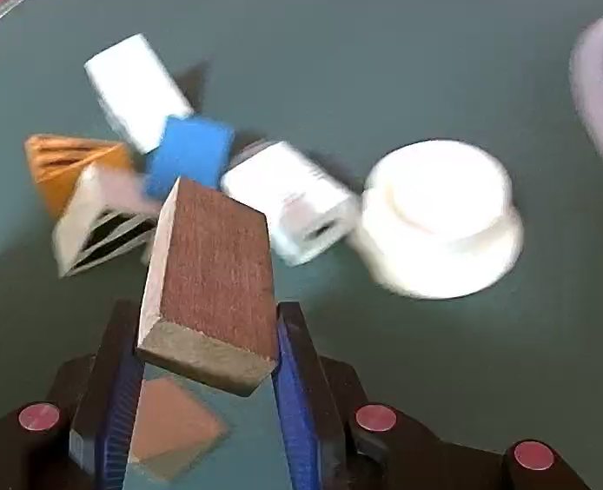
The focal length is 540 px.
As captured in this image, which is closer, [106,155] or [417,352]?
[417,352]

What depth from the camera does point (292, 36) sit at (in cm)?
31.7

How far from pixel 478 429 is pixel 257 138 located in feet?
0.549

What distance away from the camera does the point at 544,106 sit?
248 mm

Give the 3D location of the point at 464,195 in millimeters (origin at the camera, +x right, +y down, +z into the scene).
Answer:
(58, -16, 185)

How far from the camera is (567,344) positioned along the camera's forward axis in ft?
0.544

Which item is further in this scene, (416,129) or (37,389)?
(416,129)

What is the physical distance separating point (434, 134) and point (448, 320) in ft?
0.328

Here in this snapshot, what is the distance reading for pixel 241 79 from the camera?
29.1cm

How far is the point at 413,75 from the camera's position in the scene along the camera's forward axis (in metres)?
0.277

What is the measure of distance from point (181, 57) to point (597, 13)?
0.289 meters

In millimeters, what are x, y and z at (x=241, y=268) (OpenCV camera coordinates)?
(-13, 5, 119)

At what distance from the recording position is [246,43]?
12.50 inches

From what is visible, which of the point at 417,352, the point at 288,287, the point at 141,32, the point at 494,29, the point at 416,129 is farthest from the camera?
the point at 141,32

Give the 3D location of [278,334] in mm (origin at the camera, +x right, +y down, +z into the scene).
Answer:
(-5, 19, 112)

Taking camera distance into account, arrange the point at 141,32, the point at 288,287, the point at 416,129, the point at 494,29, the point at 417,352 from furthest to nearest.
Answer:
the point at 141,32 > the point at 494,29 > the point at 416,129 > the point at 288,287 > the point at 417,352

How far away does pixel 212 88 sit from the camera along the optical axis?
0.289 m

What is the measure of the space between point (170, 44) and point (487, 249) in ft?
0.823

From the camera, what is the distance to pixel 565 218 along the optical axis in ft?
0.659

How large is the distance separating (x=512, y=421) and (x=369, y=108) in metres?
0.167

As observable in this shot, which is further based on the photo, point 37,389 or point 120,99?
point 120,99

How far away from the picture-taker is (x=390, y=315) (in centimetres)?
18.4
